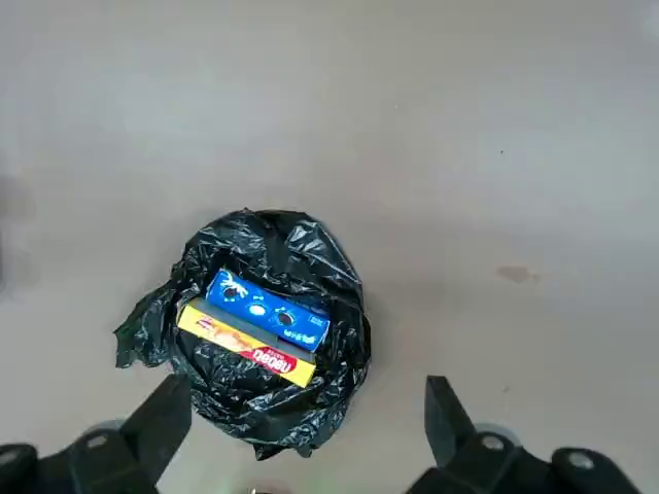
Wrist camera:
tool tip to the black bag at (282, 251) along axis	36 centimeters
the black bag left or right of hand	left
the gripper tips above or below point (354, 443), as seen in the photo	above
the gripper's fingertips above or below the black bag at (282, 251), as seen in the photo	below
